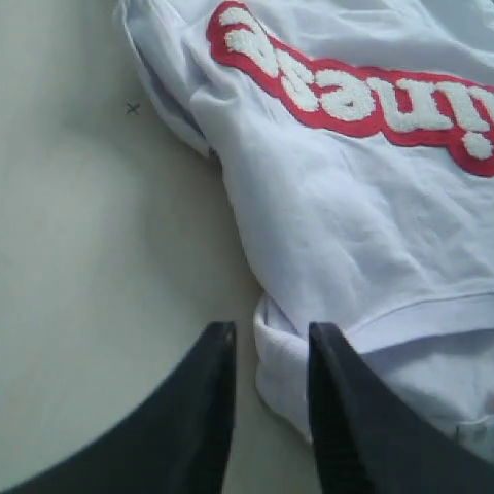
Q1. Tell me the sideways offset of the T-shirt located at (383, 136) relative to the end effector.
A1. It's 0.064 m right.

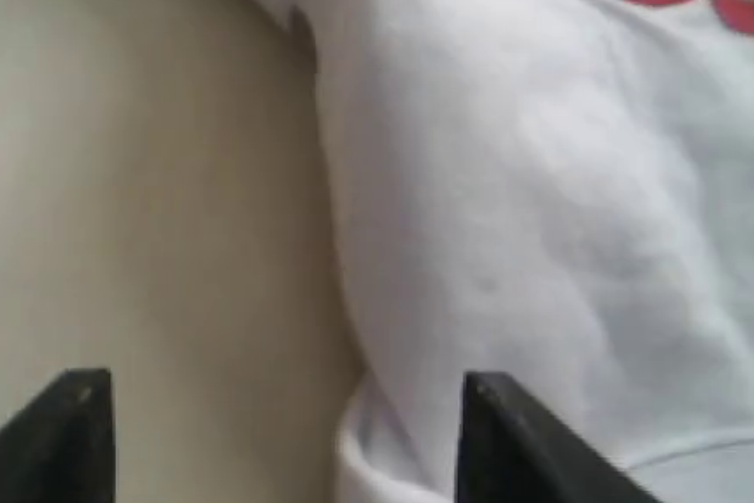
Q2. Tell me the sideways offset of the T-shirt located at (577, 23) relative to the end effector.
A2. It's 0.063 m right.

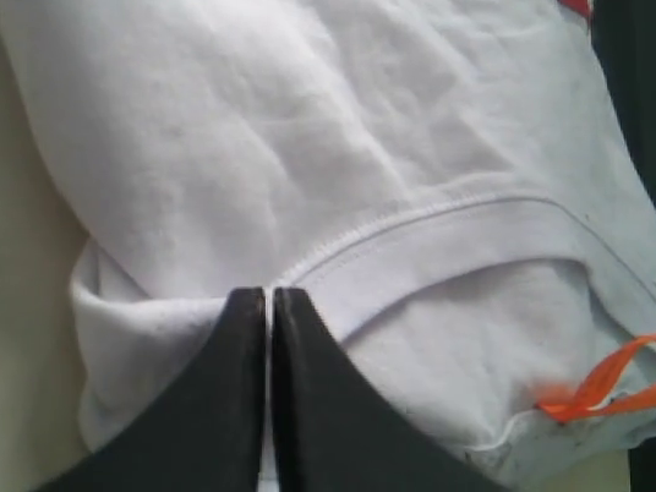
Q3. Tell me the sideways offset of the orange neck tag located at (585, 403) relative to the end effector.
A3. It's 0.076 m right.

